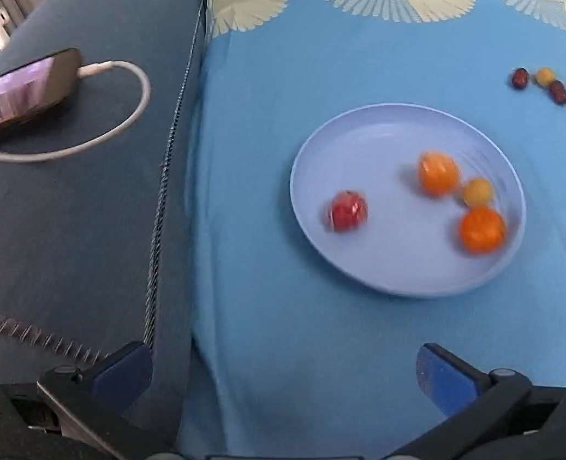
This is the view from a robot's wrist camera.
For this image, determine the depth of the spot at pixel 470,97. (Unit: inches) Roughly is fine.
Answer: Depth: 16 in.
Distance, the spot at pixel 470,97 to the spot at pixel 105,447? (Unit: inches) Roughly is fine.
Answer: I get 18 in.
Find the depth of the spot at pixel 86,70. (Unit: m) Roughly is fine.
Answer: It's roughly 0.23 m from the lens.
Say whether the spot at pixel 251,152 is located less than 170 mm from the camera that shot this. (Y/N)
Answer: N
